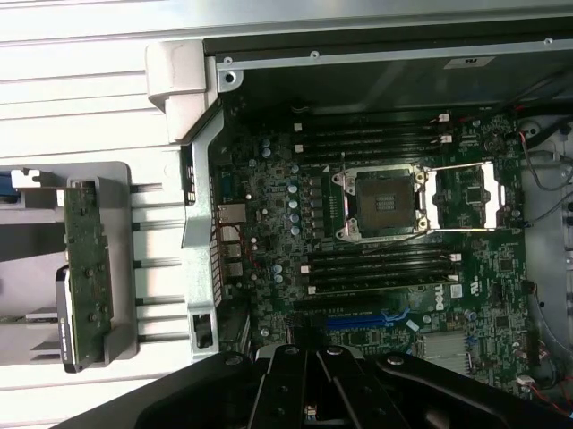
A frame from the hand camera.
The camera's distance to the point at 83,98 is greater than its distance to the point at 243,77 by 6.4 inches.
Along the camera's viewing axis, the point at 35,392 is 14.6 inches out.
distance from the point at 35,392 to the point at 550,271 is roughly 22.2 inches
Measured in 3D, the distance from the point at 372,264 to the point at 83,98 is 13.6 inches.
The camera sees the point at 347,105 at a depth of 13.0 inches.
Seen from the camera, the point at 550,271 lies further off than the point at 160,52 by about 6.7 inches.
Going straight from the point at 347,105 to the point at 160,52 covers 7.2 inches.
